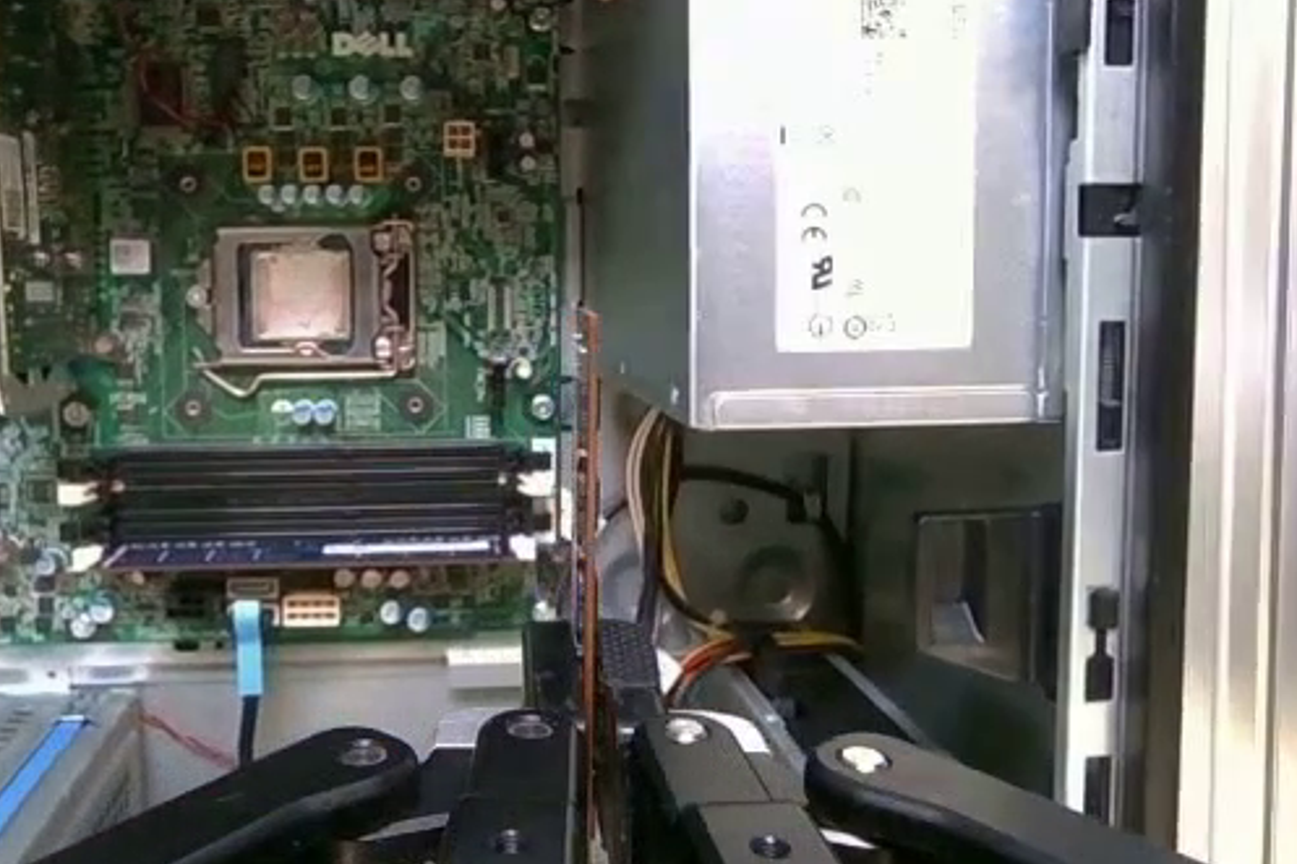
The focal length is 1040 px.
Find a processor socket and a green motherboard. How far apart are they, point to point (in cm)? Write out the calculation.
Processor socket: pixel (304, 298), depth ≈ 34.4 cm
Green motherboard: pixel (270, 189), depth ≈ 33.9 cm
Difference in the image plane ≈ 3.7 cm
Depth difference = 34.4 - 33.9 = 0.5 cm
Distance = sqrt(difference in the image plane^2 + depth difference^2) = sqrt(3.7^2 + 0.5^2) = 3.7 cm
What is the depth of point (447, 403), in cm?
35.5
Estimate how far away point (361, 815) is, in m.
0.10
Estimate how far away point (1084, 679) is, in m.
0.21
